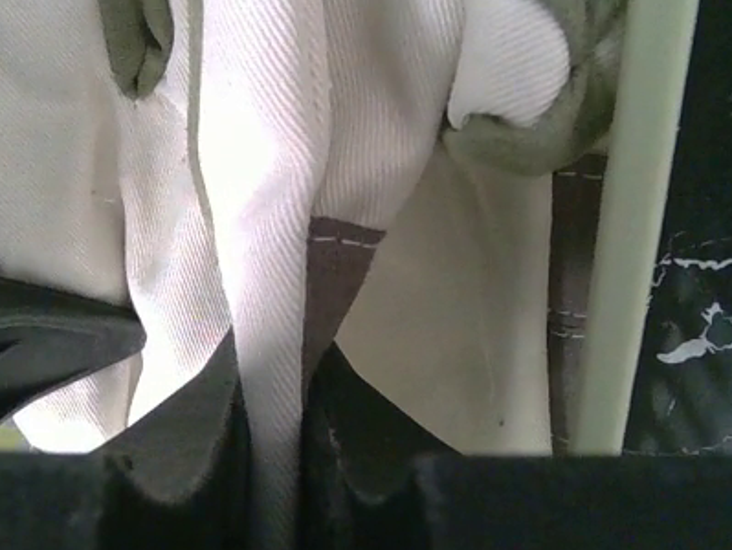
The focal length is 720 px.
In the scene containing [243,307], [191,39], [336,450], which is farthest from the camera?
[191,39]

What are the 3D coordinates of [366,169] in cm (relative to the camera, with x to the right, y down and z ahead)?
(0.0, -1.6, 11.1)

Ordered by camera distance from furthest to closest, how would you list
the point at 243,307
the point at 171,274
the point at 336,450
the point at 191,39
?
the point at 171,274, the point at 191,39, the point at 243,307, the point at 336,450

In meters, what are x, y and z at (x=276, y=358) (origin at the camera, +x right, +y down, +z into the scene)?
(-0.012, 0.011, 0.099)

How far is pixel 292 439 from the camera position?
0.084 metres

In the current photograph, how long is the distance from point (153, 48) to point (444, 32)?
0.057 m

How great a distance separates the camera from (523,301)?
5.81 inches

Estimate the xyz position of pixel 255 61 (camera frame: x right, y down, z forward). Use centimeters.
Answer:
(-1.5, -2.8, 9.3)

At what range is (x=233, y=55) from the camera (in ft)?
0.307

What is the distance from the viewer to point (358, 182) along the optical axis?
111 millimetres

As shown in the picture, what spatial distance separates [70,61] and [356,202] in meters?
0.062

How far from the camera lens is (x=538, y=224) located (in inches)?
5.59

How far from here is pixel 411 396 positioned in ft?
0.500

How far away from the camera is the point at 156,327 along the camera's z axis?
0.493 ft

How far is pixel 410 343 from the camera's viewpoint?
150 millimetres

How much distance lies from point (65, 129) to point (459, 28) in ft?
0.246

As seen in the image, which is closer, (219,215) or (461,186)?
(219,215)

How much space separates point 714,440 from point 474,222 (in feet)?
0.257

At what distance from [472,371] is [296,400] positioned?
6.5 cm

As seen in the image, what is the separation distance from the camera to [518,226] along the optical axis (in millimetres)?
141

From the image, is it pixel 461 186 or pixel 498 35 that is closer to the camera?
pixel 498 35

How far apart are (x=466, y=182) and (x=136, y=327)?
7.7 cm

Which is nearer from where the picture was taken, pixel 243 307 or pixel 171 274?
pixel 243 307
